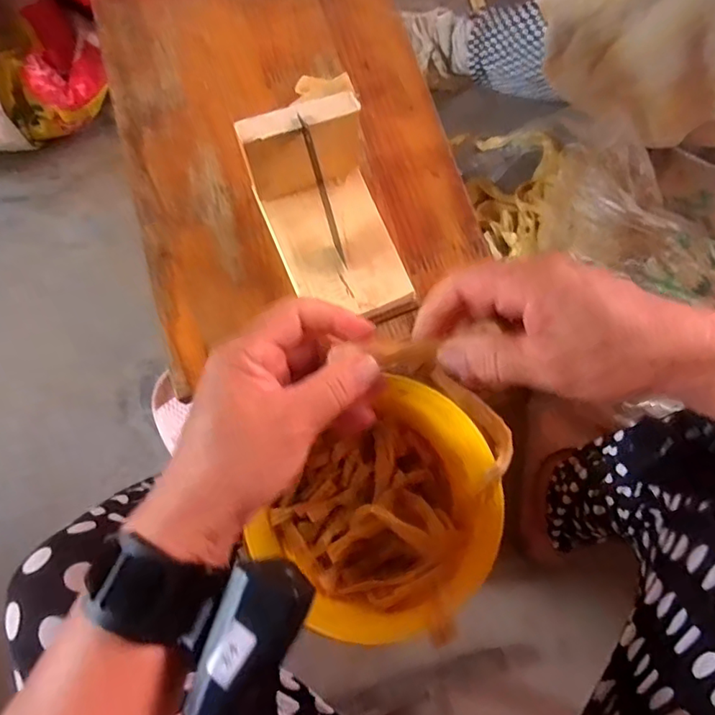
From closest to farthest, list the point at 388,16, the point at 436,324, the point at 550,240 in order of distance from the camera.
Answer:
the point at 436,324 < the point at 388,16 < the point at 550,240

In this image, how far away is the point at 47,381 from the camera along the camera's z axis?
843 millimetres

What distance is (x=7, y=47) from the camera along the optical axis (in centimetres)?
84.3

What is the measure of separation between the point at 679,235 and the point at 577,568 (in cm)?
44.8

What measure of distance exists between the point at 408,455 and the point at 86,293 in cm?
56.4

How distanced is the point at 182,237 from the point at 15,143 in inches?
25.29

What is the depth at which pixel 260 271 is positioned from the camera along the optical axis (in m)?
0.40

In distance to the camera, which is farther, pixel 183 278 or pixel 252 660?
pixel 183 278

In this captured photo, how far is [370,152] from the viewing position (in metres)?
0.43

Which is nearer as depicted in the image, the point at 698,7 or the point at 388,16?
the point at 388,16

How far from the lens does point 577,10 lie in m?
0.61

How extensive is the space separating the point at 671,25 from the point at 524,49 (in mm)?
237

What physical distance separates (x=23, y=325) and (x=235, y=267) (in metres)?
0.59

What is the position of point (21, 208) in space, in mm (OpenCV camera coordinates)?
(-512, -228, 854)

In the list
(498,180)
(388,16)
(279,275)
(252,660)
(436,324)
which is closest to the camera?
(252,660)

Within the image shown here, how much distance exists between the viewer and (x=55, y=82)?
0.83 meters

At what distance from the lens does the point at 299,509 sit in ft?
2.20

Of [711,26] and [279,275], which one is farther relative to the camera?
[711,26]

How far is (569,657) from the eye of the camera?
2.403 ft

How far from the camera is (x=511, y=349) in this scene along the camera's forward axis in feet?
0.85

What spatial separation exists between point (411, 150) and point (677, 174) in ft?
1.60

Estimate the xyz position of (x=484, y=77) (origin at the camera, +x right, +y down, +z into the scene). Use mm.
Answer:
(187, -414, 827)

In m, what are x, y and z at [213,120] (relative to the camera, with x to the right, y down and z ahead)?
(-0.110, -0.180, 0.426)
